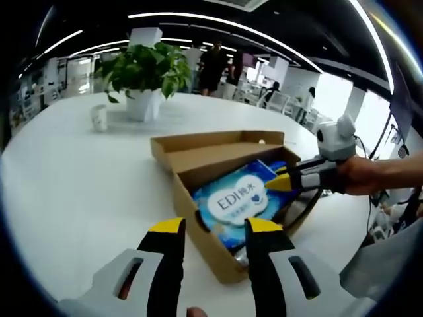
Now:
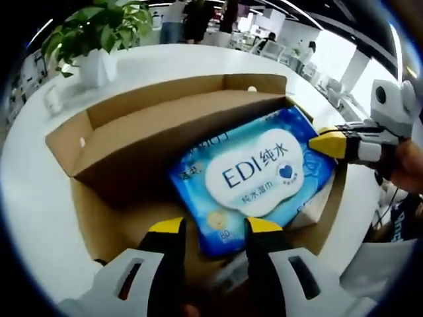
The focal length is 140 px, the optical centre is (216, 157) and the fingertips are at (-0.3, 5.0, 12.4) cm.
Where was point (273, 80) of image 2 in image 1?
[276, 135]
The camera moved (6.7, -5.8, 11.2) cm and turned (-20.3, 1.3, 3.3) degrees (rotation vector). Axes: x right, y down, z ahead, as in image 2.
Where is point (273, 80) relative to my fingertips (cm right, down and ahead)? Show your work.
In image 1: (276, 135)
Lens distortion: too large to triangulate
Estimated depth ~ 20.9 cm
Right of the camera ~ 10.3 cm
Down from the camera ~ -13.8 cm
Offset = (right, down, depth) - fingertips = (10.3, -13.8, 20.9) - (-0.3, 5.0, 12.4) = (10.6, -18.8, 8.5) cm
Between the fingers? no
